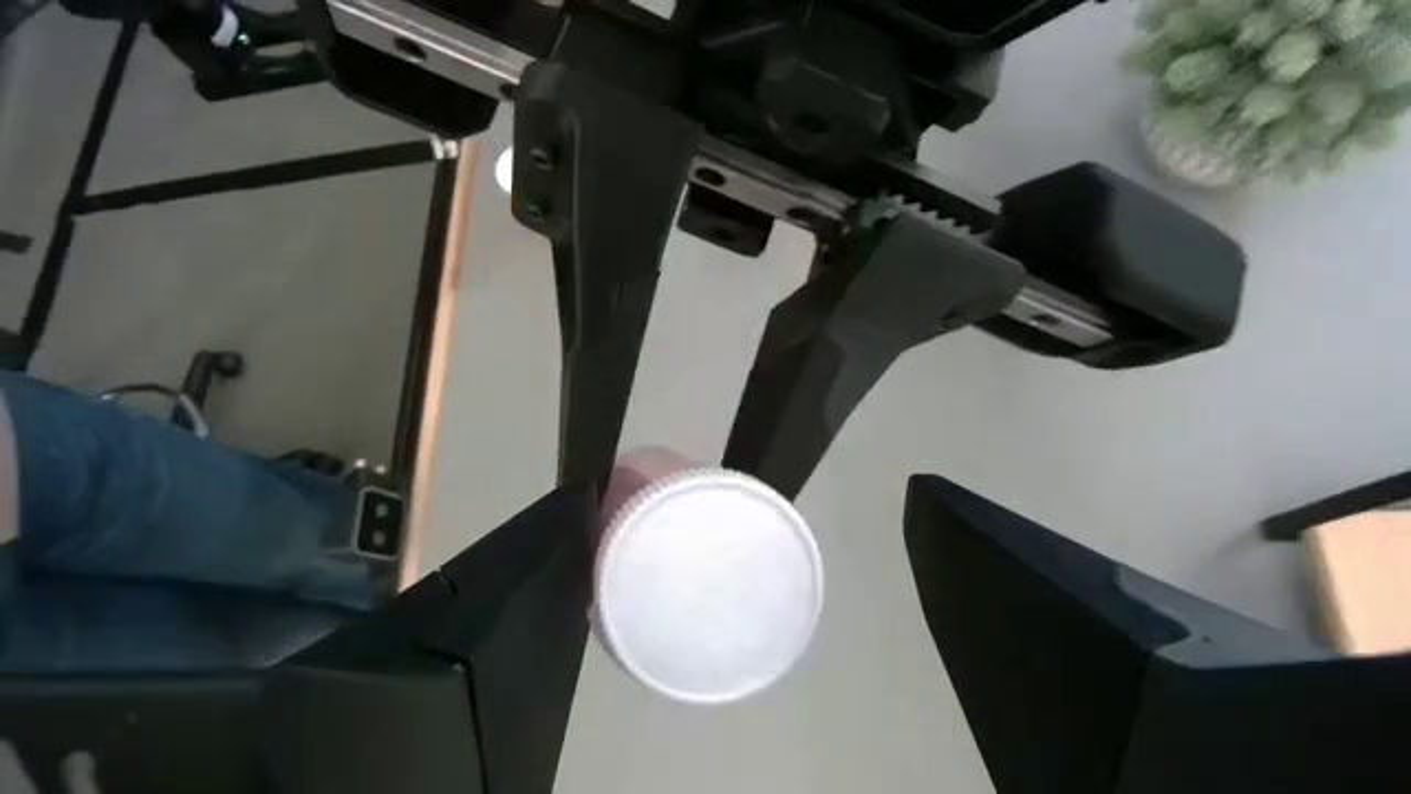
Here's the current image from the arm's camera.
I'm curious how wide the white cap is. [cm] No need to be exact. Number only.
3
